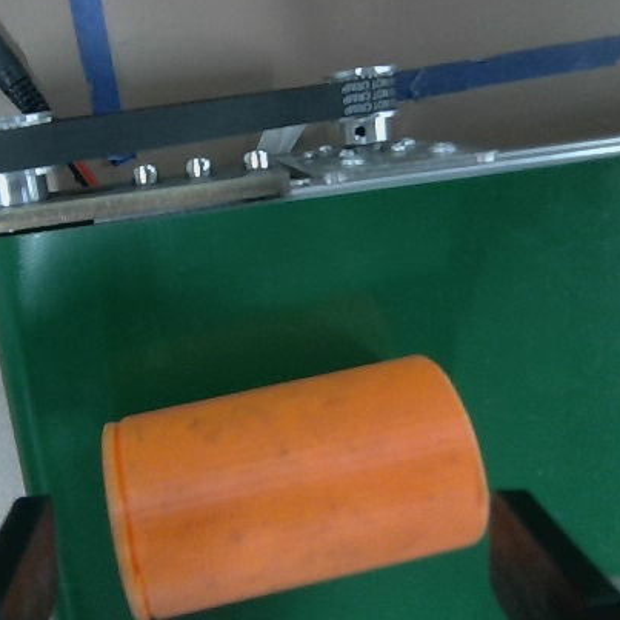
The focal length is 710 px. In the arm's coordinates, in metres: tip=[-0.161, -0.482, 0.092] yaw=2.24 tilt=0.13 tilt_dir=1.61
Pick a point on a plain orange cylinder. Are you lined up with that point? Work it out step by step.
Plain orange cylinder: at (290, 485)
Spot straight below the gripper: (265, 509)
Gap right in the image: about 0.005 m
Gap up in the image: about 0.009 m
Image right, in the arm's axes = (cos(yaw), sin(yaw)) = (cos(2.24), sin(2.24)) = (-0.620, 0.784)
Image up, in the arm's axes = (-sin(yaw), cos(yaw)) = (-0.784, -0.620)
Move = gap right * image right + gap up * image up = 0.005 * (-0.620, 0.784) + 0.009 * (-0.784, -0.620) = (-0.010, -0.002) m
Target = tip + move = (-0.161, -0.482) + (-0.010, -0.002) = (-0.171, -0.484) m
Length of the move = sqrt((-0.010)^2 + (-0.002)^2) = 0.010 m
Lined up (within 0.02 m)? 0.010 < 0.02, so yes
